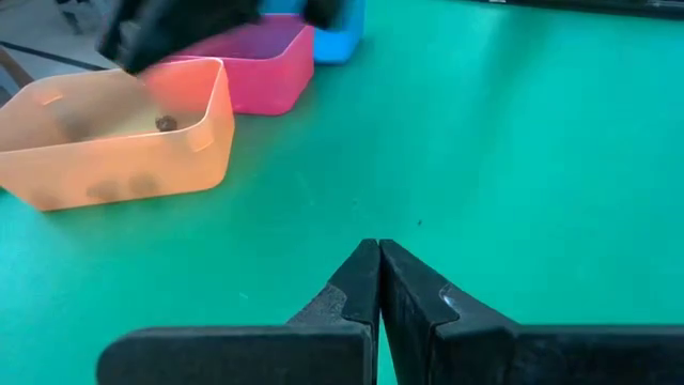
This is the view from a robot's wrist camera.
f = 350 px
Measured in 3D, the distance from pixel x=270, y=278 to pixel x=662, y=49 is 53.2 centimetres.
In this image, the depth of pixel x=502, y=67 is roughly 41.6 centimetres.
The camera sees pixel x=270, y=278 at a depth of 22.8 centimetres.
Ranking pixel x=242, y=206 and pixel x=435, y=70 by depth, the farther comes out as pixel x=435, y=70.
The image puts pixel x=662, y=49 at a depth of 42.1 centimetres.
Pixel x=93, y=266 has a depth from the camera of 25.3 centimetres.
